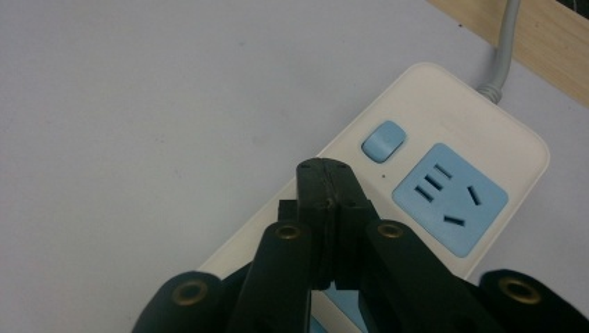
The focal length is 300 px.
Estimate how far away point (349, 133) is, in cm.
12.3
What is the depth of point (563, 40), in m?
0.21
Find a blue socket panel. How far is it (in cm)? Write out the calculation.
Location: (449, 199)
Opposite edges: (414, 167), (487, 229)
Size in pixels = √((487 − 414)² + (229 − 167)²) = 96 px
Physical size ≈ 3.4 cm
Depth = focal length × physical size / size in pixels = 300 × 3.4 / 96 = 10.6 cm
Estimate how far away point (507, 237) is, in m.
0.14
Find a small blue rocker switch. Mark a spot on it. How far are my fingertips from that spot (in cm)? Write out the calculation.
Where the fingertips would meet: pixel (317, 183), depth ≈ 11.2 cm
Small blue rocker switch: pixel (384, 140), depth ≈ 12.0 cm
Ahead = object depth − fingertip depth = 12.0 − 11.2 = 0.8 cm
Right of the fingertips ≈ 2.7 cm
Down from the fingertips ≈ -1.7 cm
Distance = √(ahead² + right² + down²) = √(0.8² + 2.7² + (-1.7)²) = 3.3 cm
